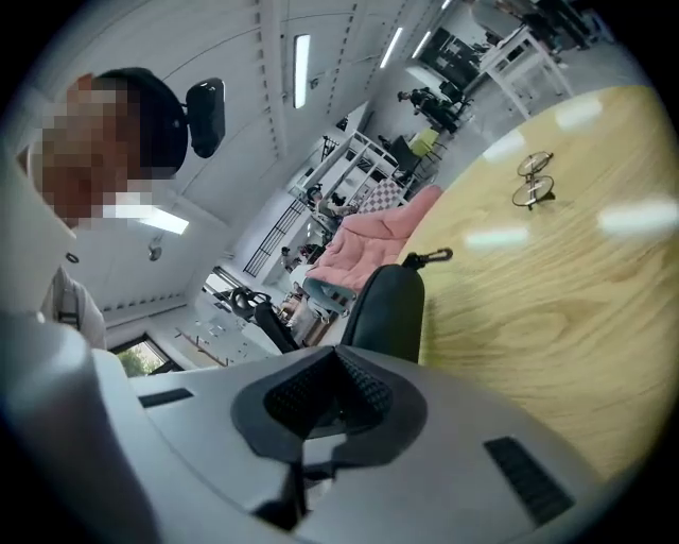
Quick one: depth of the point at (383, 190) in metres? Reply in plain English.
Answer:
2.00m.
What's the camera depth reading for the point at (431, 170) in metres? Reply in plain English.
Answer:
It's about 2.80m away.
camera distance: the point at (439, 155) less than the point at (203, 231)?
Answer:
No
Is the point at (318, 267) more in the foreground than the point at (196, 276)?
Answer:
Yes
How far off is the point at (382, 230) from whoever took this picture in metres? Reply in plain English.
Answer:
Maybe 1.08m.
